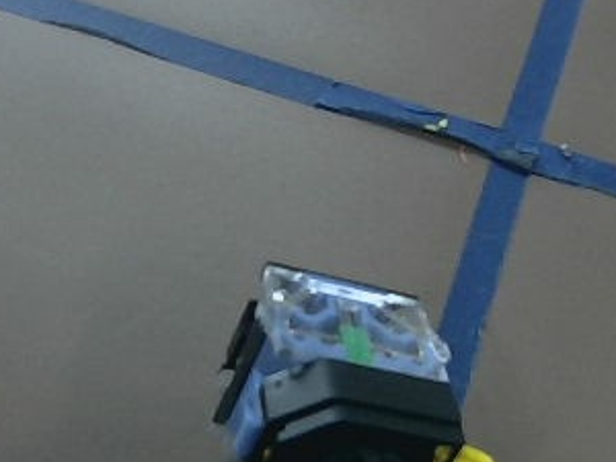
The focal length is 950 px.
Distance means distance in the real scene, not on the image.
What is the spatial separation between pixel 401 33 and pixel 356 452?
136 millimetres

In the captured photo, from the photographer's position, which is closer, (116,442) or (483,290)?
(116,442)

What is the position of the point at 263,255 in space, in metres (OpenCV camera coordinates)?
(-0.010, 0.006, 0.216)

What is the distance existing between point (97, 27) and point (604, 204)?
133mm

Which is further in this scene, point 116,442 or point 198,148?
point 198,148

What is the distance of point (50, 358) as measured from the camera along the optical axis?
0.658ft

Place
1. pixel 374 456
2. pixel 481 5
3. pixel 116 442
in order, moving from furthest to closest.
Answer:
pixel 481 5 → pixel 116 442 → pixel 374 456

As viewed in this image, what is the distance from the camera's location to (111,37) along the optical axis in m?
0.244

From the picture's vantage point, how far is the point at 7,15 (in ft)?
0.806

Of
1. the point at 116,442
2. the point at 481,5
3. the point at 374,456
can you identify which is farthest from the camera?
the point at 481,5

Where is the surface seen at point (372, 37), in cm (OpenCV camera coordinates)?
(1.7, -5.0, 25.1)

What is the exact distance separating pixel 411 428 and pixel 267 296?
0.037 meters

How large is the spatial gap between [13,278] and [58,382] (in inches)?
1.07

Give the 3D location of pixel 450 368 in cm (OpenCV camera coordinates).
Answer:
(3.1, 3.0, 20.6)

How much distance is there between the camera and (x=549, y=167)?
0.768 ft

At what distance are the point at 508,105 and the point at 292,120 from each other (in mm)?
55

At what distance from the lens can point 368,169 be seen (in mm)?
230

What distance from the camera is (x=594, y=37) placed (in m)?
0.256

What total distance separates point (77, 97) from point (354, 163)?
0.069 m

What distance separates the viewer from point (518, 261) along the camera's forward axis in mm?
220

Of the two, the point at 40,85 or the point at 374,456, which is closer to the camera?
the point at 374,456

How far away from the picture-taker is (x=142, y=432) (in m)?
0.194

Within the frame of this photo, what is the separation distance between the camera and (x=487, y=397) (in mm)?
203
